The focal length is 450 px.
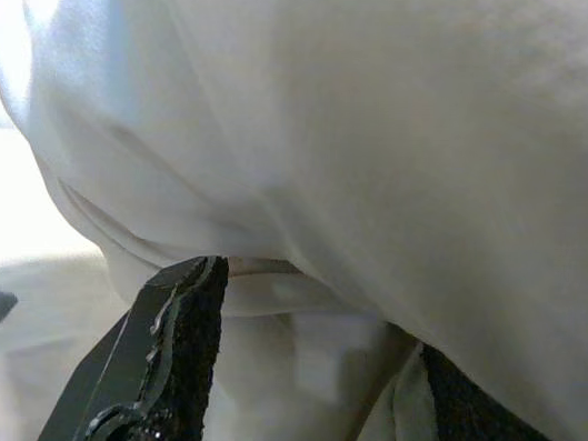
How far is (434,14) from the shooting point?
0.209 ft

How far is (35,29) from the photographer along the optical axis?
0.097 metres

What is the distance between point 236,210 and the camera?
0.093m

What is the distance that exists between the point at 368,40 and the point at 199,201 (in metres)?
0.048

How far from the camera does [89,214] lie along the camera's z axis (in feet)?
0.403

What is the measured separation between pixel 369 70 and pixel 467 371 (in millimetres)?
51

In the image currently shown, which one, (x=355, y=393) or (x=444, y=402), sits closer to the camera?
(x=444, y=402)

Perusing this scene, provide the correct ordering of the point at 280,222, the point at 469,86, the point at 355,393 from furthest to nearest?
the point at 355,393, the point at 280,222, the point at 469,86

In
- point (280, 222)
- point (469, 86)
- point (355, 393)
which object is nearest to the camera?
point (469, 86)

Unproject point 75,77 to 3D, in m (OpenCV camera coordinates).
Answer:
(-0.046, -0.030, 0.092)

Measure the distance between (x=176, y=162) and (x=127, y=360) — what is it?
0.039 m

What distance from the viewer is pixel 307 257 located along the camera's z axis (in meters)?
0.086

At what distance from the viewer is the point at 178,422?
7.2 centimetres

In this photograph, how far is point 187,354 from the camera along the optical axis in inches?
3.03

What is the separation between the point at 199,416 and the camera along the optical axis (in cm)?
8.3

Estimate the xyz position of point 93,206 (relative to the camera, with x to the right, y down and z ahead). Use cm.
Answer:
(-5.6, -0.4, 12.3)

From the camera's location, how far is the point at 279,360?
0.121 metres

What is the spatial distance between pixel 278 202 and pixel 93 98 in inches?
1.79

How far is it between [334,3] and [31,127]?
8.4 cm

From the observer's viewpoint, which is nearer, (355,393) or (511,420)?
(511,420)

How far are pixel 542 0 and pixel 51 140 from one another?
0.345ft

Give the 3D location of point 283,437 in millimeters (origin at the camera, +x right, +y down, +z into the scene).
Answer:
(-3, 58, 120)
